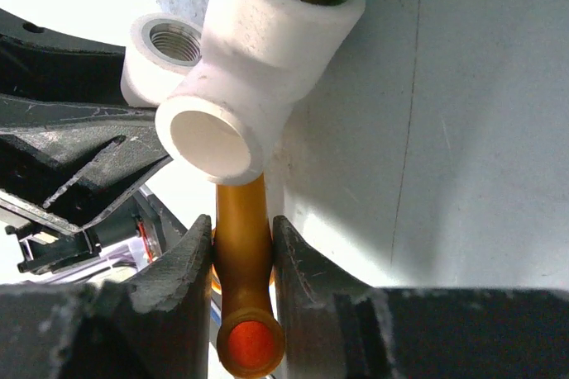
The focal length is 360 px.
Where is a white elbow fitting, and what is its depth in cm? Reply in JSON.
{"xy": [273, 35], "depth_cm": 8.4}
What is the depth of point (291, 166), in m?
0.150
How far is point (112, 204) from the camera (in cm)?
16.8
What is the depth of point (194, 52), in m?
0.151
